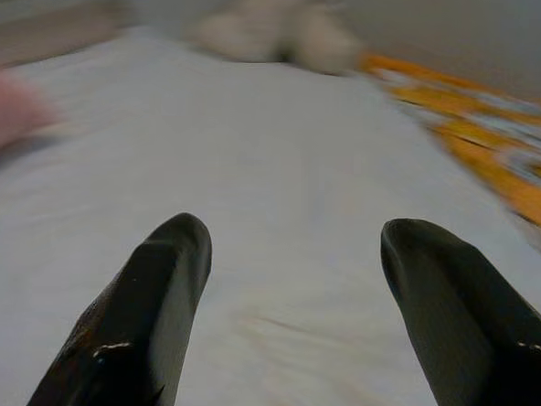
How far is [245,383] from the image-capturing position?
23.3 centimetres

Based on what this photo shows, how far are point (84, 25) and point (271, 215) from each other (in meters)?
0.794

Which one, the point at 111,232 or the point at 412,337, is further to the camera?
the point at 111,232

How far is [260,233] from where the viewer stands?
14.29 inches

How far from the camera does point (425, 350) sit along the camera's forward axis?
83mm

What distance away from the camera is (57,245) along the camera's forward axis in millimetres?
291

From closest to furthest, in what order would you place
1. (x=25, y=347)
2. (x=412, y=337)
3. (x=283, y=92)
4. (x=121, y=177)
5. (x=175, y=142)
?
1. (x=412, y=337)
2. (x=25, y=347)
3. (x=121, y=177)
4. (x=175, y=142)
5. (x=283, y=92)

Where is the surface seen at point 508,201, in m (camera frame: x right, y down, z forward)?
(0.333, -0.002, 0.521)

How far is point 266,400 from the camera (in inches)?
8.94

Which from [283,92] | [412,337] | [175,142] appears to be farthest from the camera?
[283,92]

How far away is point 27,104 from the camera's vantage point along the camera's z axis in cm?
38.3

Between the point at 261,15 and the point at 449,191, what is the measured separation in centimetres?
70.4

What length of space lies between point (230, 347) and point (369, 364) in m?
0.098

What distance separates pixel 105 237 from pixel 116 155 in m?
0.151

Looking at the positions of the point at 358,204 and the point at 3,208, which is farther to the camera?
the point at 358,204

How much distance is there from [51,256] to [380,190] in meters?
0.382

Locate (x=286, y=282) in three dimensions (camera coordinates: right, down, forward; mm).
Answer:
(13, 67, 312)

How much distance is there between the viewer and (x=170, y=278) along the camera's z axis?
67 millimetres

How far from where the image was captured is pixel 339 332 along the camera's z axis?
0.278m

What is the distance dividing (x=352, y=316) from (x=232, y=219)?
15.0 cm

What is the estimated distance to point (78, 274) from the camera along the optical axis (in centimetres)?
27.3

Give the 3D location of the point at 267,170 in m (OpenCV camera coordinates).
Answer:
(-0.005, -0.041, 0.477)

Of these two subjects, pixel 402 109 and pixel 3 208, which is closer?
pixel 3 208
